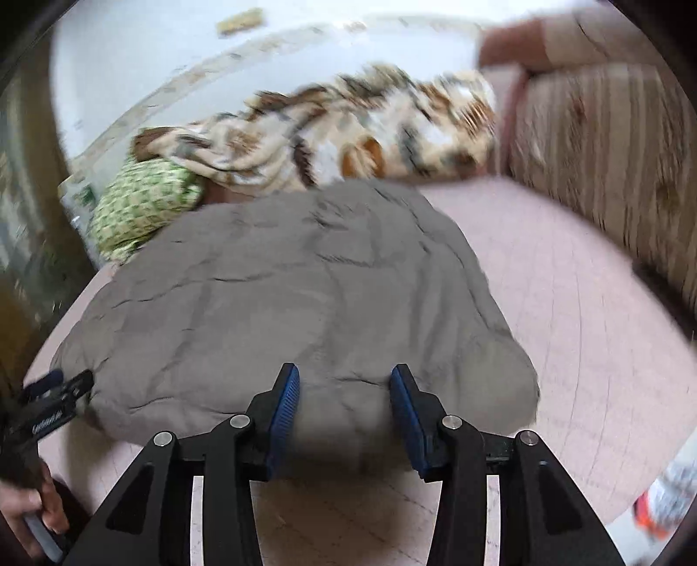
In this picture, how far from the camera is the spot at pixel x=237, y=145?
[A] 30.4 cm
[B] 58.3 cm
[B]

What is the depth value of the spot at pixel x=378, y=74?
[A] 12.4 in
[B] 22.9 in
[B]

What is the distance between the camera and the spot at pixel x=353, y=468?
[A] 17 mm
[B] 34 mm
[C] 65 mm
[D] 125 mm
[D]

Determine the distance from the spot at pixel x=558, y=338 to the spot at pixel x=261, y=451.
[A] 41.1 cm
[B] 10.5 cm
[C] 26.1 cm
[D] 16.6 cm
[C]

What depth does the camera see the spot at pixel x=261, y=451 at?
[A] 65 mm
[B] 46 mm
[A]

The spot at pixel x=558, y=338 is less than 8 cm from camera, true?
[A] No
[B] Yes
[A]

